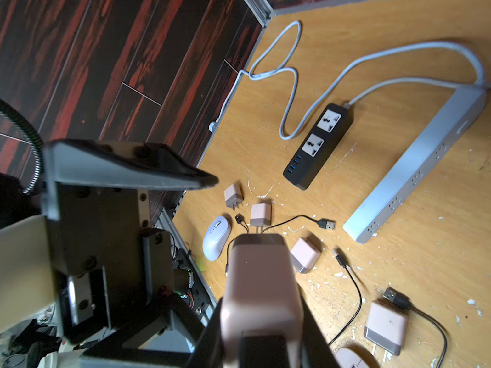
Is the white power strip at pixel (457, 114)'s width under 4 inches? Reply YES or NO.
YES

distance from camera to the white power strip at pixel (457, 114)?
25.8 centimeters

